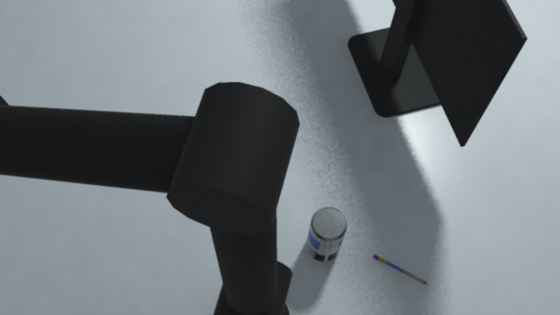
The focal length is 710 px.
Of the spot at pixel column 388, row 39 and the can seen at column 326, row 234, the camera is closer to the can seen at column 326, row 234.
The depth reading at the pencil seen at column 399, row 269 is 1.37m.
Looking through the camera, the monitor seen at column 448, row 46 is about 1.28m away.
